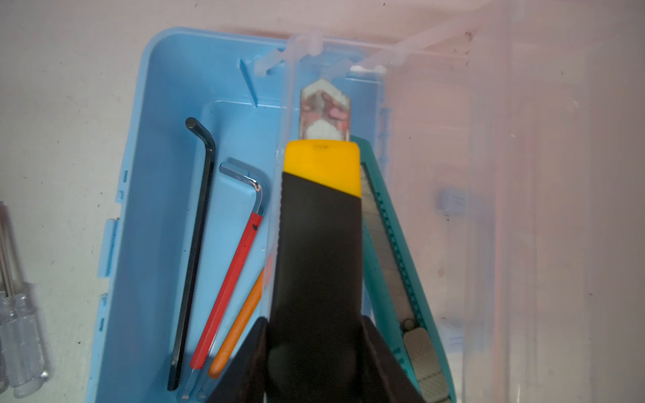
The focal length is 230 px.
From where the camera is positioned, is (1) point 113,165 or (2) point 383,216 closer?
(2) point 383,216

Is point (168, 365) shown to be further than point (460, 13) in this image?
No

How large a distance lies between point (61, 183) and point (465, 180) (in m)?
0.38

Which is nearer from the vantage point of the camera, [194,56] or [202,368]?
[194,56]

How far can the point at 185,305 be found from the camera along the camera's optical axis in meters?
0.19

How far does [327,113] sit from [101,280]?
243 mm

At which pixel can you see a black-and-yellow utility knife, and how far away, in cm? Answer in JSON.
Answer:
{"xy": [319, 227], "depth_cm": 8.2}

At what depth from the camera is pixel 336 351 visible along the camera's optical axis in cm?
7.8

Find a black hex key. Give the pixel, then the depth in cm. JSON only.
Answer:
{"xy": [199, 227], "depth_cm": 20.1}

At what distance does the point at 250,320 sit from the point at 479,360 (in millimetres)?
208

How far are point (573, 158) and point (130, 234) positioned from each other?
1.266 feet

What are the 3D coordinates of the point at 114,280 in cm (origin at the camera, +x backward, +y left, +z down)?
(-13.3, 11.5, 4.4)

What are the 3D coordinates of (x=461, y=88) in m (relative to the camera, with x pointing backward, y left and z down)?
(-0.227, -0.152, -0.105)

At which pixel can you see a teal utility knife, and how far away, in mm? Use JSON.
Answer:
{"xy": [387, 244], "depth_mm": 125}

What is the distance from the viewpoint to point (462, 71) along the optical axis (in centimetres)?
22.8

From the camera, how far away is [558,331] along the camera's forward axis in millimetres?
207

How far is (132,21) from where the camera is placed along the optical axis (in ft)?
0.73

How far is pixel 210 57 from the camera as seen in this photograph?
0.529ft

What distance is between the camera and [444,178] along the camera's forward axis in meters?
0.22

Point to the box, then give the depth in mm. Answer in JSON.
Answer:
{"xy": [167, 139], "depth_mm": 167}

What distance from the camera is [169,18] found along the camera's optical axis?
0.738ft
